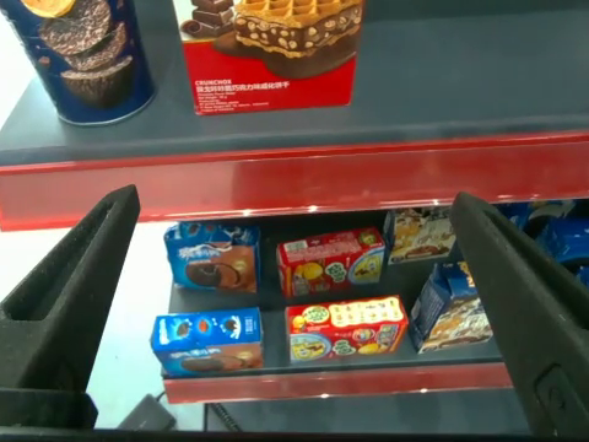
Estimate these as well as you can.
### Is it pixel (415, 30) or pixel (79, 370) that's farther from the camera? Answer in a sentence.
Pixel (415, 30) is the more distant one.

### What's the distance between pixel (461, 313) and pixel (190, 20)? (Unit: centimetres) Roughly is fine. Answer in a sentence.
I'd say 44 centimetres.

### Work out which of pixel (551, 65) and pixel (206, 22) is closer to the camera. Tell me briefly.
pixel (206, 22)

### Does the camera see pixel (461, 313) at a greater distance than pixel (190, 20)? Answer yes or no.
Yes

### Work out how far pixel (131, 317) is from the camera's viewpoint. (Unit: centimetres) Roughly is fine. Tell me briefly.
Depth: 114 centimetres.

### Could you tell me how far apart pixel (79, 370) and pixel (131, 317) really are? (Unit: centimetres) Roughly is fine. Tell me briefly.
116 centimetres

